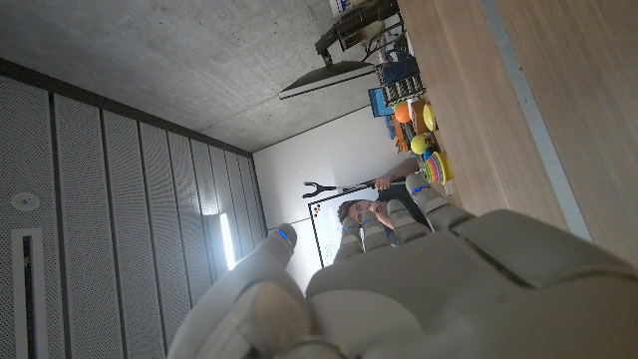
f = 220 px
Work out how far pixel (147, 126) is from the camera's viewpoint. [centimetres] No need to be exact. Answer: About 152 centimetres.
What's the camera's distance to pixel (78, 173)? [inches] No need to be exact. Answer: About 44 inches.
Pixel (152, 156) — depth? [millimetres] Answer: About 1502 millimetres.
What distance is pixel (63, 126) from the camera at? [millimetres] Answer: About 1106 millimetres.
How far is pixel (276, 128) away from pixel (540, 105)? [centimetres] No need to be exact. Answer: About 224 centimetres.
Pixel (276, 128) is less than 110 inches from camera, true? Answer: Yes.
